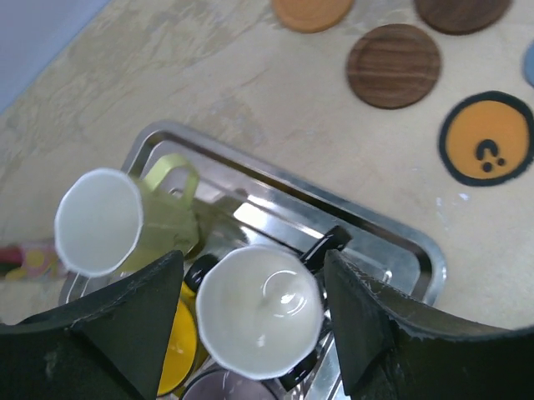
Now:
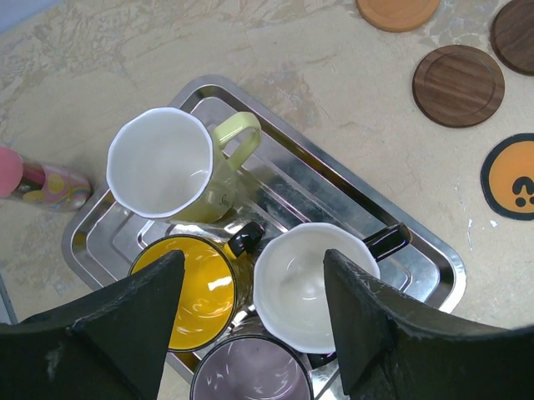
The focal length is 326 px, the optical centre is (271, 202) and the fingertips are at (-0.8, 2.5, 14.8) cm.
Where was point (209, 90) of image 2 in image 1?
[156, 137]
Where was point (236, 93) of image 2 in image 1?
[181, 133]
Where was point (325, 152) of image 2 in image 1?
[277, 167]
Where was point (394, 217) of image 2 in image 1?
[356, 215]
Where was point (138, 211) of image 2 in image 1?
[88, 272]
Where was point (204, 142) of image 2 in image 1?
[131, 194]
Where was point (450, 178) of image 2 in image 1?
[408, 161]
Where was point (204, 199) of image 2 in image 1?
[146, 246]
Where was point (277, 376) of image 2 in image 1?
out of view
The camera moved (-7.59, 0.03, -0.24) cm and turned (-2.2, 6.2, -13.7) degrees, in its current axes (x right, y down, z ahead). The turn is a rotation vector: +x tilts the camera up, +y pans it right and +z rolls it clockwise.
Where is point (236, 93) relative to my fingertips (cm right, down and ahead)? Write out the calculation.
In image 1: (181, 133)
Lens distortion: small
Without the rotation = (181, 133) rotated by (2.2, -6.2, 13.7) degrees = (163, 93)
Parallax in x = 163 − 236 = -73 px
Pixels from centre = 163 − 271 = -108 px
Depth = (focal length × move right − pixels from centre × move ahead) / parallax = (326 × (-7.59) − (-108) × (-0.24)) / (-73) = (-2474.34 − 25.92) / (-73) = -2500.26 / (-73) = 34.3 cm
Right of the camera = (x − centre x) × depth / focal length = (236 − 271) × 34.3 / 326 = -3.7 cm
Down from the camera = (y − centre y) × depth / focal length = (93 − 202) × 34.3 / 326 = -11.5 cm
From the fingertips = (right, down, depth) − fingertips = (-3.7, -11.5, 34.3) − (-0.8, 2.5, 14.8) = (-2.9, -14.0, 19.5) cm
Would closing now pinch that exact spot? no
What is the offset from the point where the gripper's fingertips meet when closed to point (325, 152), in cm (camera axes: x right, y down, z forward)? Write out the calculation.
In image 1: (277, 167)
Lens distortion: small
Without the rotation = (277, 167) rotated by (2.2, -6.2, 13.7) degrees = (252, 153)
Parallax in x = 252 − 325 = -73 px
Pixels from centre = 252 − 271 = -19 px
Depth = (focal length × move right − pixels from centre × move ahead) / parallax = (326 × (-7.59) − (-19) × (-0.24)) / (-73) = (-2474.34 − 4.56) / (-73) = -2478.9 / (-73) = 34.0 cm
Right of the camera = (x − centre x) × depth / focal length = (325 − 271) × 34.0 / 326 = 5.6 cm
Down from the camera = (y − centre y) × depth / focal length = (152 − 202) × 34.0 / 326 = -5.2 cm
From the fingertips = (right, down, depth) − fingertips = (5.6, -5.2, 34.0) − (-0.8, 2.5, 14.8) = (6.4, -7.7, 19.2) cm
Would closing now pinch that exact spot? no
